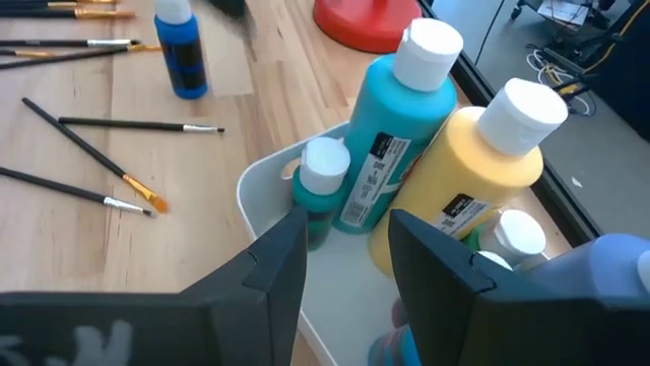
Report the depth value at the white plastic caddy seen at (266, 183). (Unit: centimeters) 21.8cm, roughly.
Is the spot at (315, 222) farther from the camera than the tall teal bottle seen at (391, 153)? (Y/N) Y
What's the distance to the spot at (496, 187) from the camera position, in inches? 5.8in or so.
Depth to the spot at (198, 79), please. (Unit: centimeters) About 31.1cm.
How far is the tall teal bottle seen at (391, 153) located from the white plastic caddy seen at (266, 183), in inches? Straight line: 3.3in.
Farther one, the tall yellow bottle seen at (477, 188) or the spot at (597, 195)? Probably the spot at (597, 195).
